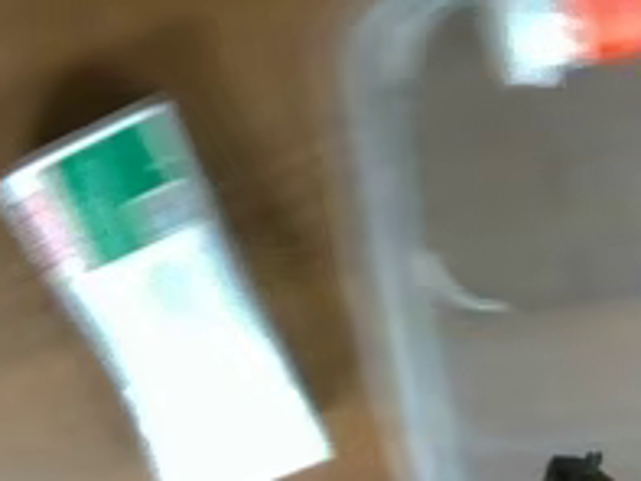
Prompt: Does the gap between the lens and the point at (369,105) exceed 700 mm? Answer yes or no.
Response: No.

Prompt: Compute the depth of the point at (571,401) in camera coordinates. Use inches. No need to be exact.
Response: About 14 in.

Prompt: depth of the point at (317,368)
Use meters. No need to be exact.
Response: About 0.35 m.

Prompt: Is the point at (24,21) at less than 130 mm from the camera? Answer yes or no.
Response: No.

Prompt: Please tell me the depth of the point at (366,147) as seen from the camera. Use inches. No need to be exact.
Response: About 13 in.

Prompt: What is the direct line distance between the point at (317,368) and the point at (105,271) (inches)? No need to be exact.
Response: About 3 in.

